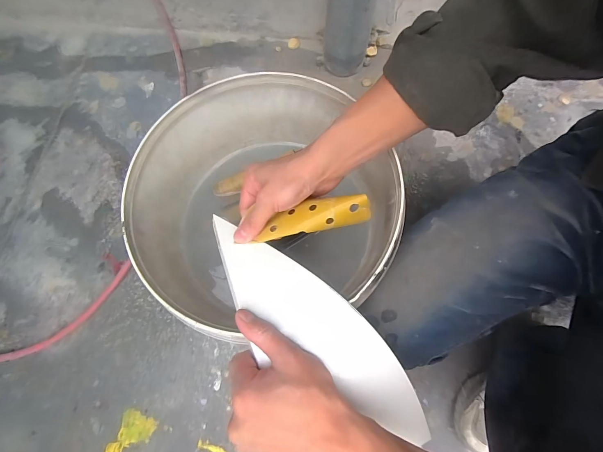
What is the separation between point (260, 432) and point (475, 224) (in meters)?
0.296

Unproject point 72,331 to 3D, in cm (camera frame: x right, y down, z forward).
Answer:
(-48.2, 22.1, 63.5)

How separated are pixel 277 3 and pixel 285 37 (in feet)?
0.380

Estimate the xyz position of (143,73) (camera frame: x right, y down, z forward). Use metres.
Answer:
(-0.433, -0.420, 0.830)

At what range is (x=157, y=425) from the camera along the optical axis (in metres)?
0.576

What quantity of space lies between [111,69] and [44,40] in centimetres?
25.8

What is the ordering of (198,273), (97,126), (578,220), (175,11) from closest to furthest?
(578,220)
(198,273)
(97,126)
(175,11)

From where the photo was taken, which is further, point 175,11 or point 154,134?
point 175,11

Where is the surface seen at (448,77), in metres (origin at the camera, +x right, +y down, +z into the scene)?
(0.123, -0.124, 0.252)

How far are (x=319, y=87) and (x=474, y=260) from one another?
26.8 cm

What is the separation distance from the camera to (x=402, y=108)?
0.276 metres

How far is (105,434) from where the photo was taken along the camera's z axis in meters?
0.575

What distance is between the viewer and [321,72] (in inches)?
31.81

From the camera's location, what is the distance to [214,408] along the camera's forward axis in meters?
0.591

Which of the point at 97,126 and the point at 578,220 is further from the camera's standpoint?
the point at 97,126

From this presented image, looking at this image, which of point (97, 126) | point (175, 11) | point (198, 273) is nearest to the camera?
point (198, 273)

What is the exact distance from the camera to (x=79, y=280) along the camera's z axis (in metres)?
0.667

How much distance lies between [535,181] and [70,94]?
3.493 ft

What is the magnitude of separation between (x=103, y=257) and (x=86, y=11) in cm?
75.5

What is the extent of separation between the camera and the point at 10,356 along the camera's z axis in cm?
61.0

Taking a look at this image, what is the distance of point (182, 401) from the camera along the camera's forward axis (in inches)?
23.65

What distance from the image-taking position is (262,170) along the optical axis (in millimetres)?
311

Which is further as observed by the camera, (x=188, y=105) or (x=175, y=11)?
(x=175, y=11)
